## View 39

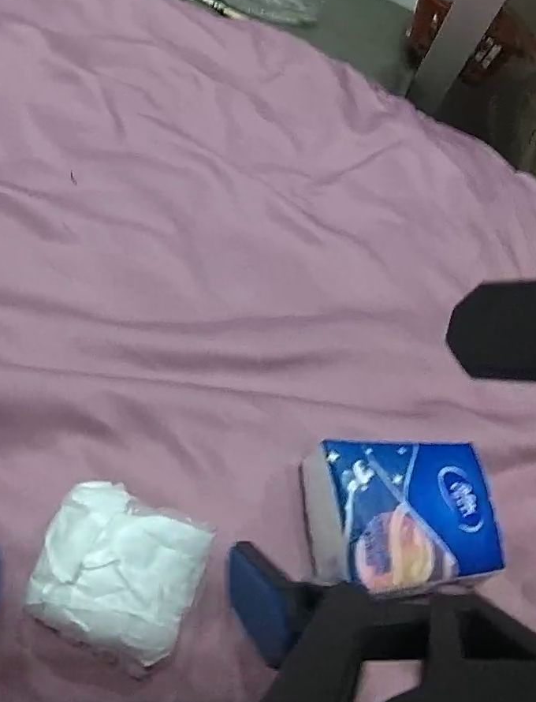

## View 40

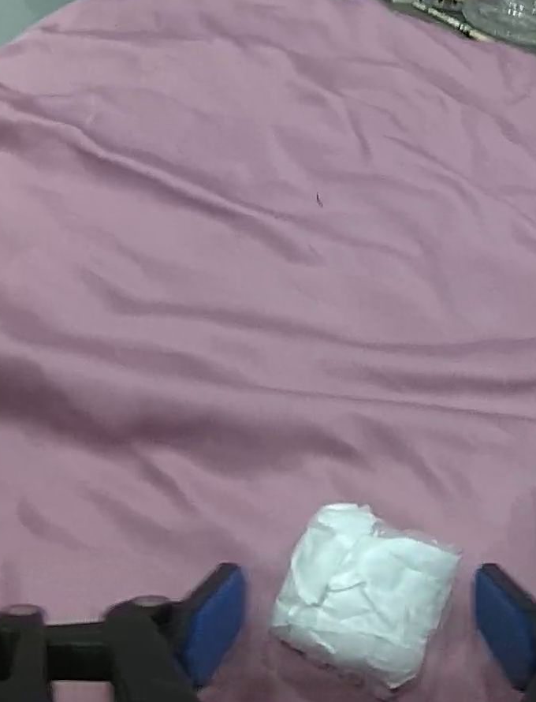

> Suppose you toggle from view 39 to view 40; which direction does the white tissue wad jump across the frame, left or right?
right
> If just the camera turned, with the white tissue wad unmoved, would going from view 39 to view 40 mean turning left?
yes
